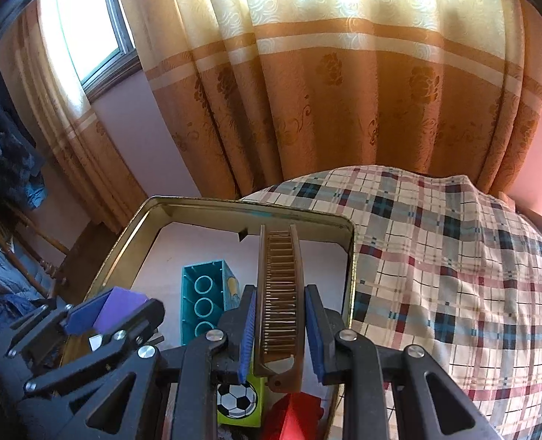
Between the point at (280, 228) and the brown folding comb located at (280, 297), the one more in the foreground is the brown folding comb located at (280, 297).
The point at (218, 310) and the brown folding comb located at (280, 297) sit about 4.5 centimeters from each other.
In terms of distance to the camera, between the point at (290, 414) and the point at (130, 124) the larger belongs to the point at (130, 124).
